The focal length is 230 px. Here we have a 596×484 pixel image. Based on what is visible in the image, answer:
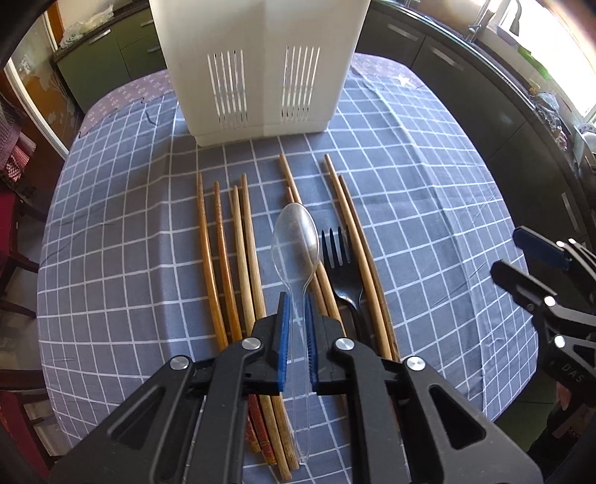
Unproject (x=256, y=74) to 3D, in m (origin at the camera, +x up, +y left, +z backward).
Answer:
(0.121, 0.028, -0.130)

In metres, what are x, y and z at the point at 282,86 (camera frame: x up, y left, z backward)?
(0.120, 0.010, -0.145)

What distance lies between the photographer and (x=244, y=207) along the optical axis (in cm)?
17.0

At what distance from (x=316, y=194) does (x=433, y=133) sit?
0.202m

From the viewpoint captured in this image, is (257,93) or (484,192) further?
(484,192)

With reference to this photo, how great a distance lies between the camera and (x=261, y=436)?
11.4cm

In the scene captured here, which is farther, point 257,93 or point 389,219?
point 389,219

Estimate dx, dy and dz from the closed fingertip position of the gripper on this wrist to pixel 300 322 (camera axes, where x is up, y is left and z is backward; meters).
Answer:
(-0.018, -0.003, -0.019)

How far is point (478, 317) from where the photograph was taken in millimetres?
160

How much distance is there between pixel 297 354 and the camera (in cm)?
14.2

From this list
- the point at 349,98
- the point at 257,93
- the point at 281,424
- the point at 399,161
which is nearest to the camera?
the point at 281,424

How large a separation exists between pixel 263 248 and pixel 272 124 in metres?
0.113

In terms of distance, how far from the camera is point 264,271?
15.9cm

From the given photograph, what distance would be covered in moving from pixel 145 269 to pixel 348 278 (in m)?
0.155

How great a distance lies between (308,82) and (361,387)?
0.622 feet

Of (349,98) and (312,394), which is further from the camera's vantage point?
(349,98)

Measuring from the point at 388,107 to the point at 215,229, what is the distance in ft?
0.826

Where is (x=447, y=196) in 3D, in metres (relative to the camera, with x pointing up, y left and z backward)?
(0.050, -0.161, -0.200)

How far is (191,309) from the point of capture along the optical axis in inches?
5.69

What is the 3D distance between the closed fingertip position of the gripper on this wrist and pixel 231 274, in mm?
53

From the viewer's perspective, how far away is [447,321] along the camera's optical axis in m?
0.157

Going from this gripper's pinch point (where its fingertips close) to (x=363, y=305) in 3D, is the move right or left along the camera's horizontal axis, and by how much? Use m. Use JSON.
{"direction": "right", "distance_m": 0.048}

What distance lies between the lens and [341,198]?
180mm

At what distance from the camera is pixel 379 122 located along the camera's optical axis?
22.5cm

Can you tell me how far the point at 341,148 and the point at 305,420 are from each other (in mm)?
231

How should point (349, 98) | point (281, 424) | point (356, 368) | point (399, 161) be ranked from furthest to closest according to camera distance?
point (349, 98)
point (399, 161)
point (281, 424)
point (356, 368)

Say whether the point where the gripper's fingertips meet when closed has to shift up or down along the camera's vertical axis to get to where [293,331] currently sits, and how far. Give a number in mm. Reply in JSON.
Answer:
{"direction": "down", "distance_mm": 24}
